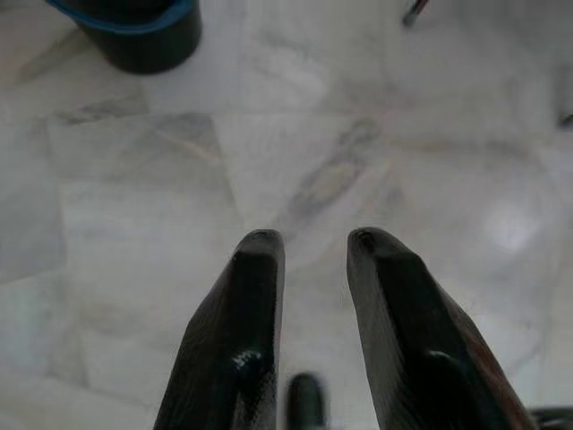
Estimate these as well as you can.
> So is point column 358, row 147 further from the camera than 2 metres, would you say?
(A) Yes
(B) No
(B)
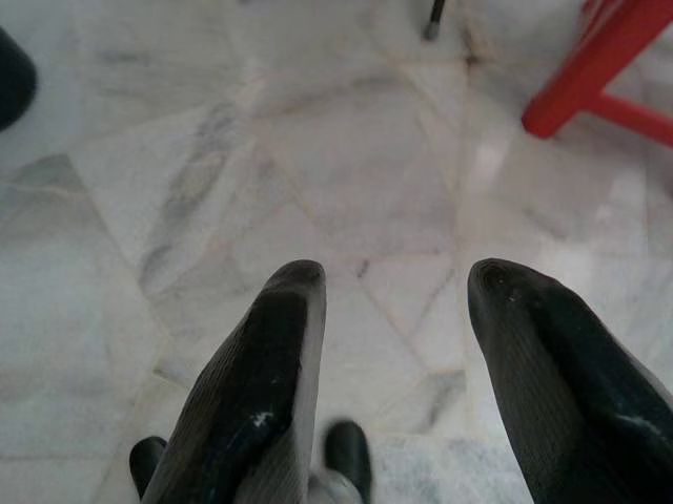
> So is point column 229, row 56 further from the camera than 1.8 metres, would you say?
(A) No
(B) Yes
(A)
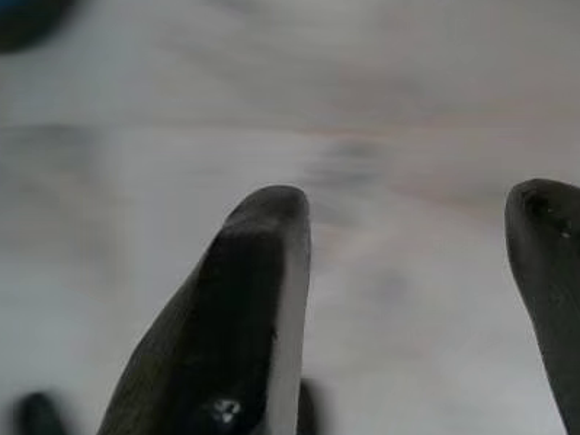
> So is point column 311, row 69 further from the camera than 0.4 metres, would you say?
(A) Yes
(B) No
(A)
